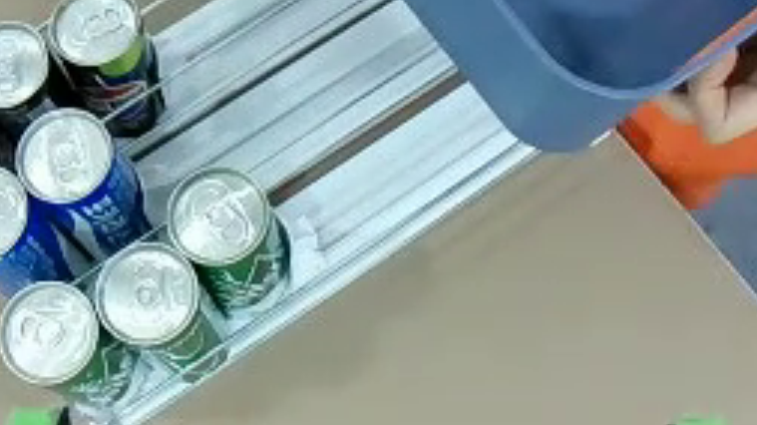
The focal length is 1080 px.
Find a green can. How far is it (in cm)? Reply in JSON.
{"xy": [55, 339], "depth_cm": 51.0}
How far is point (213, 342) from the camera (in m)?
0.582
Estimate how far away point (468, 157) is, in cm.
68.3
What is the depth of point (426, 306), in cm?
65.5
